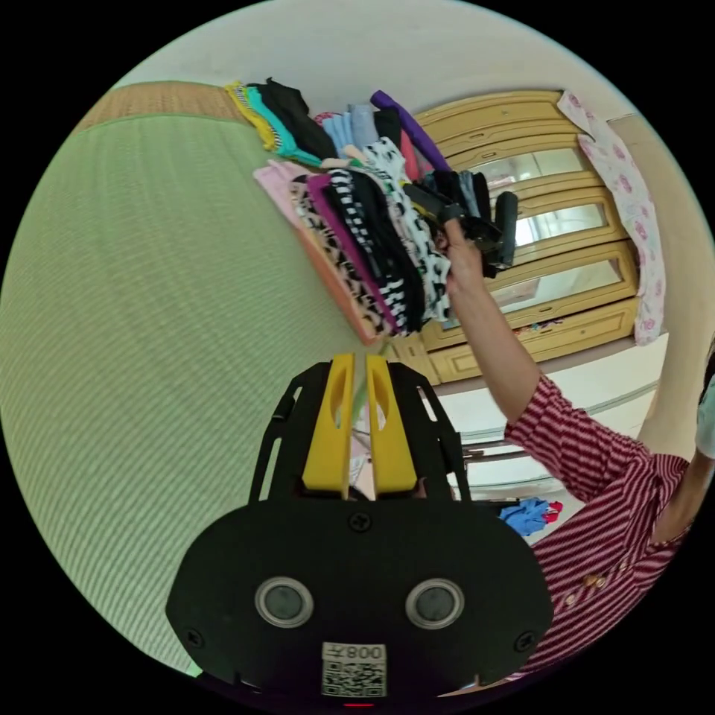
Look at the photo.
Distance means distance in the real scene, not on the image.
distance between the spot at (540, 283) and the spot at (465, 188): 107.6 cm.
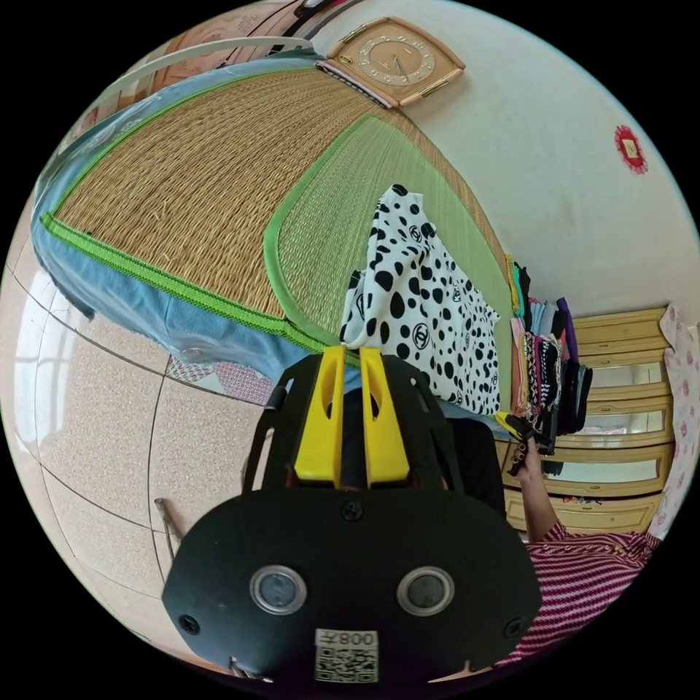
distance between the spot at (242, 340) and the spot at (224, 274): 8.2 cm.
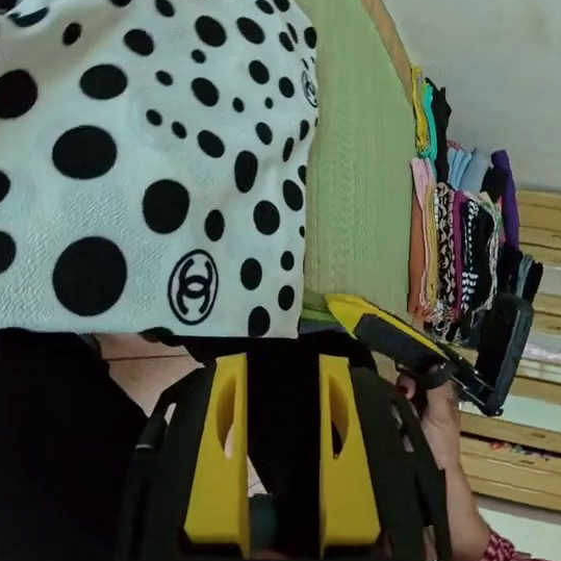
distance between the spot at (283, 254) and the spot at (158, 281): 13.3 cm.
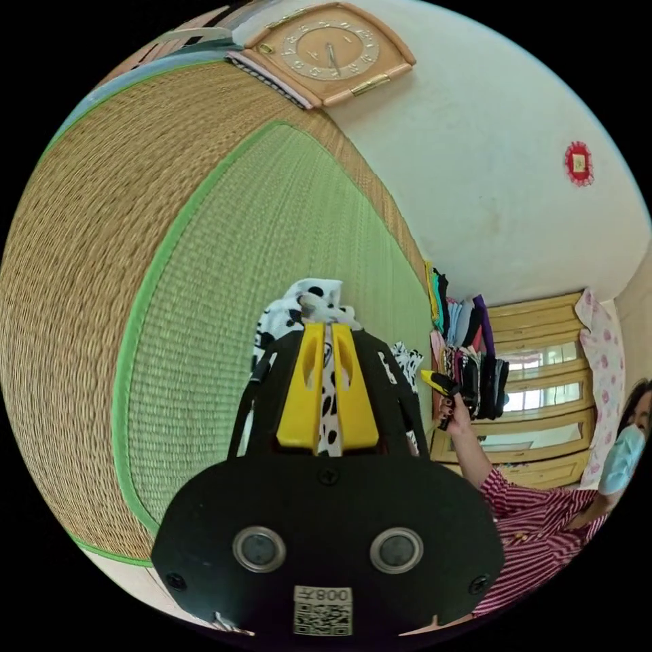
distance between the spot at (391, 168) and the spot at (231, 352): 107.5 cm.
